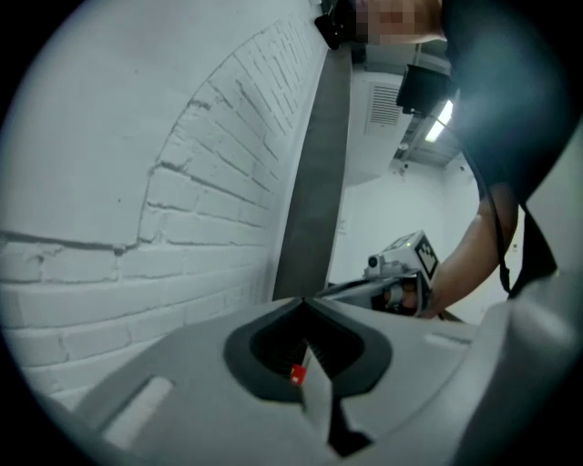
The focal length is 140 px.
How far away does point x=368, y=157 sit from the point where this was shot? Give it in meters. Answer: Around 2.189 meters.
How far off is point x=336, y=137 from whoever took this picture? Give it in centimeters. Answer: Close to 53.5 centimeters.
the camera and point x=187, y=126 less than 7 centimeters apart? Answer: No
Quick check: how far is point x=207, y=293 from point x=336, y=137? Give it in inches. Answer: About 29.3 inches.
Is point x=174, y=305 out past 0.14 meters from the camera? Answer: Yes
